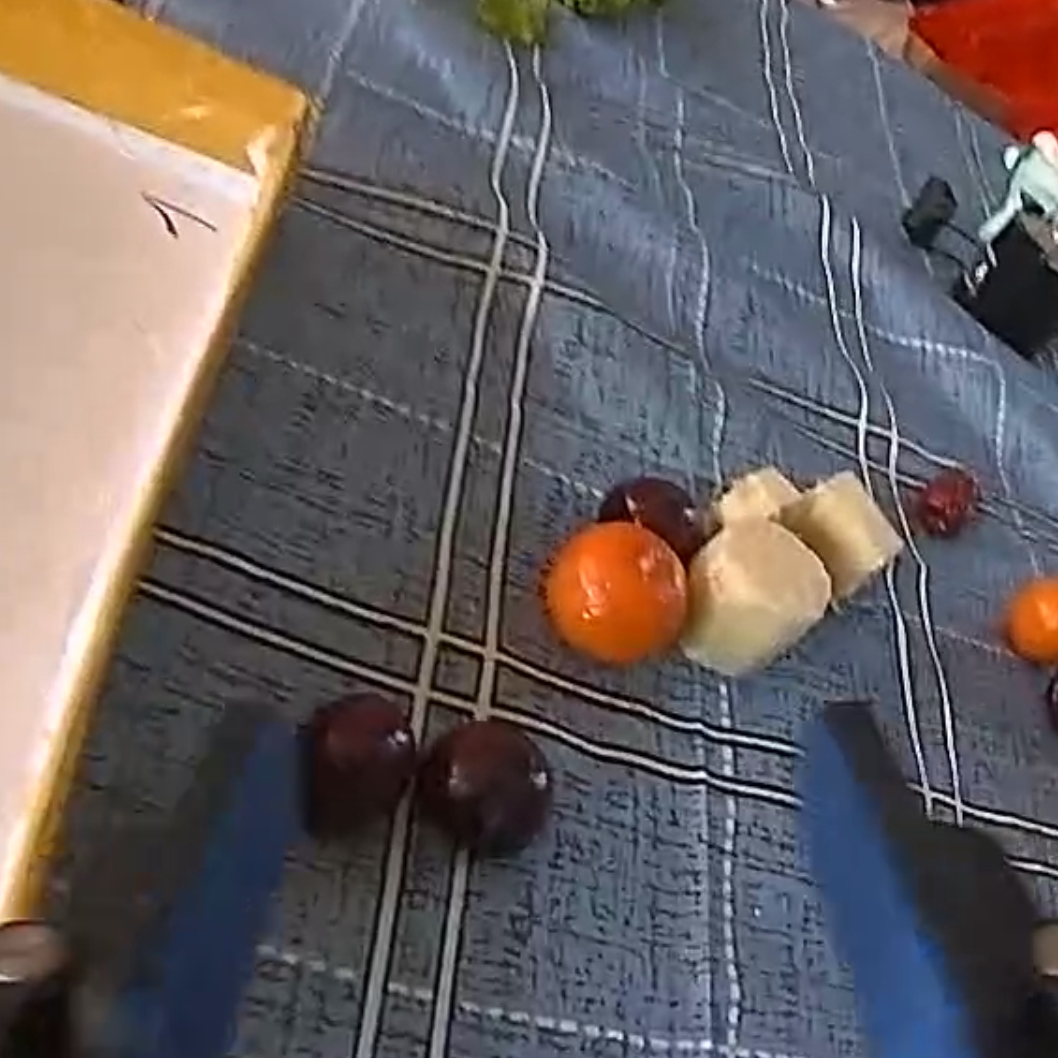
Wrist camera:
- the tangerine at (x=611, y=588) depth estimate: 27.6 centimeters
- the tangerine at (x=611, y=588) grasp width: 3.6 centimeters
